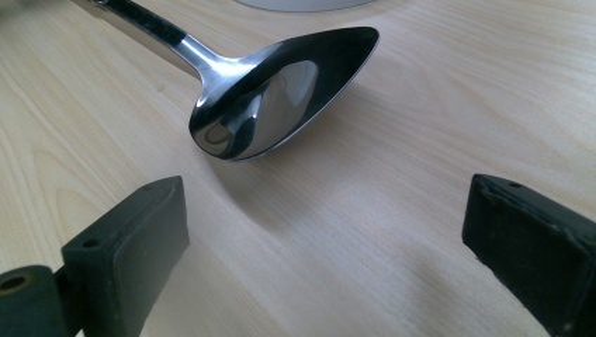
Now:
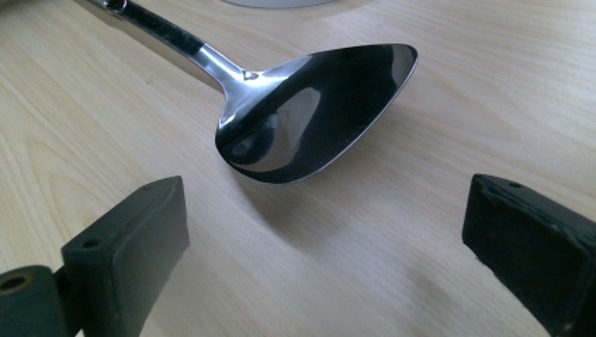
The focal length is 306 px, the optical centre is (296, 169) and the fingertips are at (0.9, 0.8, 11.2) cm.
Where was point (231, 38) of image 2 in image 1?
[236, 38]
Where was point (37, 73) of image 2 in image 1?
[46, 77]
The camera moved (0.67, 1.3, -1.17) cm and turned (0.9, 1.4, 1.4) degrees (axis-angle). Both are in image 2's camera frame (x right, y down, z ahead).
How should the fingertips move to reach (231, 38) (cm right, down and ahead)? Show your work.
In image 1: (236, 38)
Lens distortion: too large to triangulate
Depth by eye ~ 21.7 cm
Right of the camera = (x - centre x) * depth / focal length = (231 - 296) * 21.7 / 306 = -4.6 cm
Down from the camera = (y - centre y) * depth / focal length = (38 - 169) * 21.7 / 306 = -9.3 cm
From the fingertips = (right, down, depth) - fingertips = (-4.6, -9.3, 21.7) - (0.9, 0.8, 11.2) = (-5.5, -10.1, 10.5) cm
Between the fingers? no
